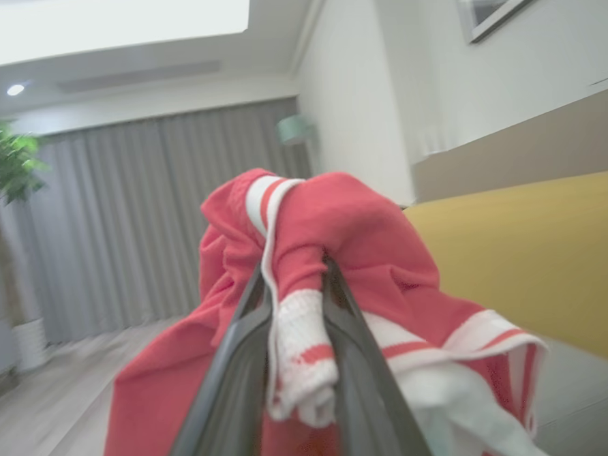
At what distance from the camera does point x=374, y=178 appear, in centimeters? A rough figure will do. 225 cm
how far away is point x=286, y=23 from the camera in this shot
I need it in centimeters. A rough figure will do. 280 cm
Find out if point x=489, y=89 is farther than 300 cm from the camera No
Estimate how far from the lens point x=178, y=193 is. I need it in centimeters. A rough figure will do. 338 cm
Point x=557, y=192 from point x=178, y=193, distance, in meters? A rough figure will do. 3.22 m
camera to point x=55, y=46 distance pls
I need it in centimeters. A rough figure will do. 237 cm
